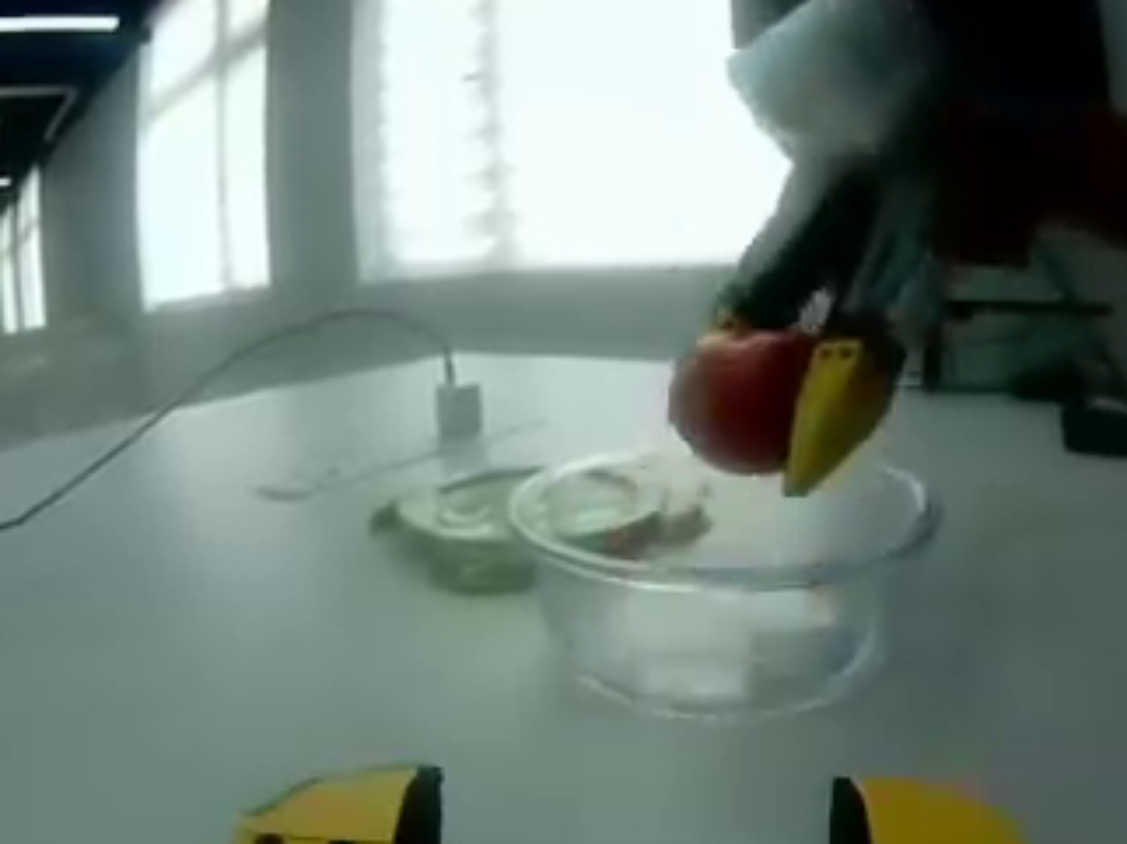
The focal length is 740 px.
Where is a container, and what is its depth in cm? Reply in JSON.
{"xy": [729, 611], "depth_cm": 21.9}
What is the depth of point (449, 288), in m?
2.17
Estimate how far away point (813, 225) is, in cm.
29.3
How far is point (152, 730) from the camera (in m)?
0.23
